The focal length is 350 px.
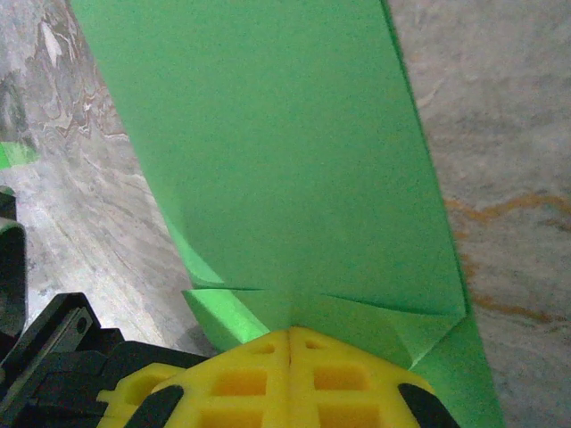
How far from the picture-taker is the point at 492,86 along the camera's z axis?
43mm

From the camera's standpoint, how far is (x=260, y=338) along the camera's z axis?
0.08 metres

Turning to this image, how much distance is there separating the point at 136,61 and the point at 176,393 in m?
0.10

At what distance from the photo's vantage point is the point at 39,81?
0.20m

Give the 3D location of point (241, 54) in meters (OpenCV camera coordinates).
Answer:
(-0.010, -0.034, 0.073)

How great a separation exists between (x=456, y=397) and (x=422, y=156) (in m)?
0.04

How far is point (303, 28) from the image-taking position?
0.196ft

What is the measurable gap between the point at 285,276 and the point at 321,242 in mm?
19

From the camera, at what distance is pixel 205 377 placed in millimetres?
67

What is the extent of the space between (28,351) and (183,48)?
4.42 inches

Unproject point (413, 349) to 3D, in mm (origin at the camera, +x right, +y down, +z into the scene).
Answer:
(24, 26, 66)

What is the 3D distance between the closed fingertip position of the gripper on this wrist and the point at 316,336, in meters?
0.01

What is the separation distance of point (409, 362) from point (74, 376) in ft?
0.32

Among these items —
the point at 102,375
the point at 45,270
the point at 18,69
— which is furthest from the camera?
the point at 45,270

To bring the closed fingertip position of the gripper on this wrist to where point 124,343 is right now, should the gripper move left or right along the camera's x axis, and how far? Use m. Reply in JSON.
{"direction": "left", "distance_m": 0.057}

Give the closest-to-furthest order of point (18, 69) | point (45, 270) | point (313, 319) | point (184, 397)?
1. point (184, 397)
2. point (313, 319)
3. point (18, 69)
4. point (45, 270)

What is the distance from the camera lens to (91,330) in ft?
0.47

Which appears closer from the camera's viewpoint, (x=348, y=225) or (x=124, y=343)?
(x=348, y=225)

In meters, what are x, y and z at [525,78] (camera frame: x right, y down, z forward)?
(0.028, -0.016, 0.040)

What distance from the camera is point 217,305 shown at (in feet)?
0.40

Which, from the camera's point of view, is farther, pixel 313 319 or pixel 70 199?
pixel 70 199

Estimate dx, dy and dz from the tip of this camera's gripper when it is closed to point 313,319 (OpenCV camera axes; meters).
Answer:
(0.006, -0.009, -0.008)

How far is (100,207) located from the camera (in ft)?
0.64

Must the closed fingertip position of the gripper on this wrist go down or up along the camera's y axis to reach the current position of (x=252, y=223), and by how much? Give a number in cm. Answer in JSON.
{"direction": "up", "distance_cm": 3.3}

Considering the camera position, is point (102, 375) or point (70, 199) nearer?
point (102, 375)

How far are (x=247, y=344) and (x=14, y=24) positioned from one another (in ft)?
0.74

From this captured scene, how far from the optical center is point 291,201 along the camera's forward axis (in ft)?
0.25
